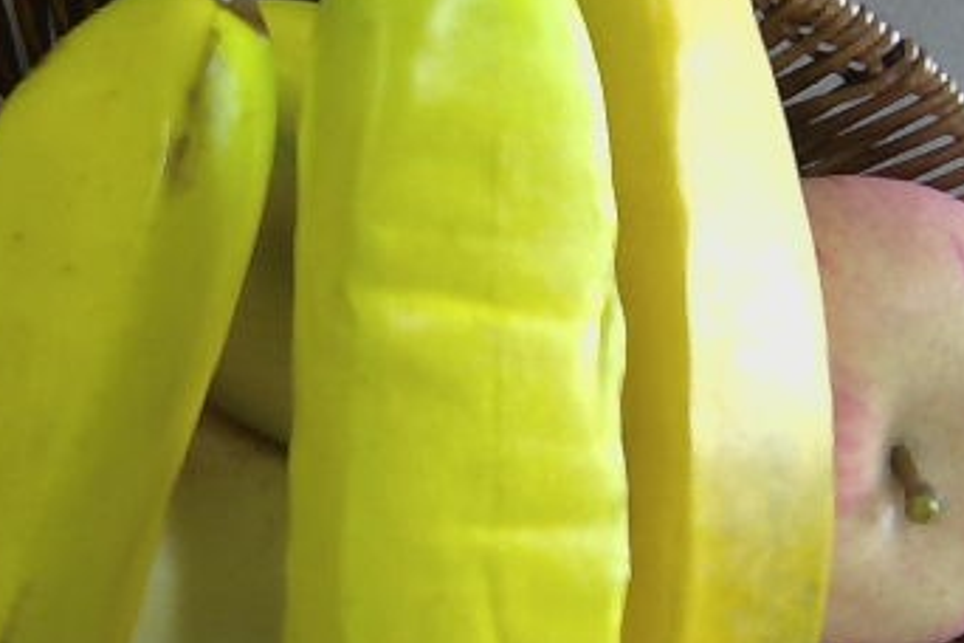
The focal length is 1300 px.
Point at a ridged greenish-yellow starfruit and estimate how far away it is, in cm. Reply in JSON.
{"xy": [443, 373], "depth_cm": 12.0}
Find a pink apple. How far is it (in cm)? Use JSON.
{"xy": [942, 404], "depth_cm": 20.7}
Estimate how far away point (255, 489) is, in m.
0.187
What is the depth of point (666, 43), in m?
0.185
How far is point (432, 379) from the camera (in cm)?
12.0
